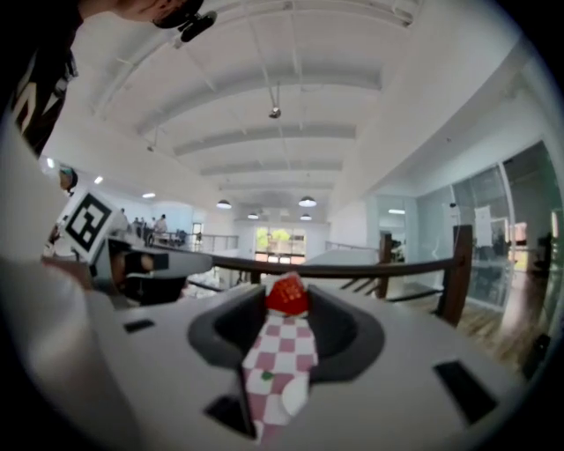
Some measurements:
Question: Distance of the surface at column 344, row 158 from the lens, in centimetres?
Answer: 383.5 centimetres

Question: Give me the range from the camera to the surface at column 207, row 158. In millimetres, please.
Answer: 4159 millimetres

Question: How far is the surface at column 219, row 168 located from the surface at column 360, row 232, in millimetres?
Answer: 5519 millimetres

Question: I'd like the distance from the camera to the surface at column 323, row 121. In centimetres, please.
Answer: 260.1 centimetres

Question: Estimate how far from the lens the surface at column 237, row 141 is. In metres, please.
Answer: 3.182 metres

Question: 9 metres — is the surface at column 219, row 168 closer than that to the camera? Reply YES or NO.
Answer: YES

